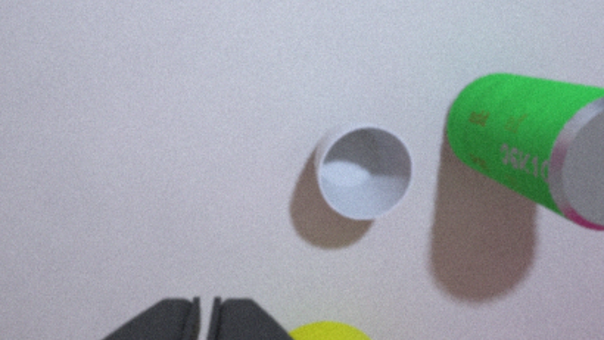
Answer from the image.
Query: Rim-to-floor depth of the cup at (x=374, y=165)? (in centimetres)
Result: 4.4
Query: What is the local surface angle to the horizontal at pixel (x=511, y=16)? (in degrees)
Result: 0
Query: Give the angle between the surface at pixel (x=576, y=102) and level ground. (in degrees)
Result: 89
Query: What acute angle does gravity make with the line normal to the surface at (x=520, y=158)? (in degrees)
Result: 90
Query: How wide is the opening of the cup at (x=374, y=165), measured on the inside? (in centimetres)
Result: 5.3
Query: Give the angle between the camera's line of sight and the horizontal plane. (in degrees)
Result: 73
